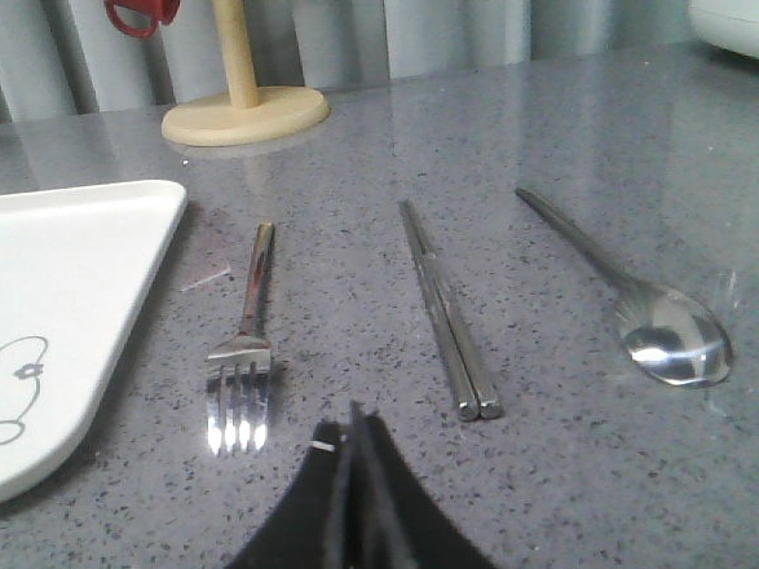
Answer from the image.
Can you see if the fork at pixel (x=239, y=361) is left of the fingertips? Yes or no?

Yes.

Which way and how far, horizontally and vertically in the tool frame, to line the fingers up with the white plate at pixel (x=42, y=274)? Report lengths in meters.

0.164 meters left; 0.038 meters down.

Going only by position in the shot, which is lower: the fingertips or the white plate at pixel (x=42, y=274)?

The fingertips.

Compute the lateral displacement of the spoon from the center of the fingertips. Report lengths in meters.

0.118 meters right.

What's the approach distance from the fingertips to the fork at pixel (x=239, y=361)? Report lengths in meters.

0.129 meters.

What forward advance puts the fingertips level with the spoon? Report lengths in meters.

0.120 meters.

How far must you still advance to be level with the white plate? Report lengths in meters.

0.224 meters.

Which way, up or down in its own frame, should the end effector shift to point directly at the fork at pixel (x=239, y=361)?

Down.

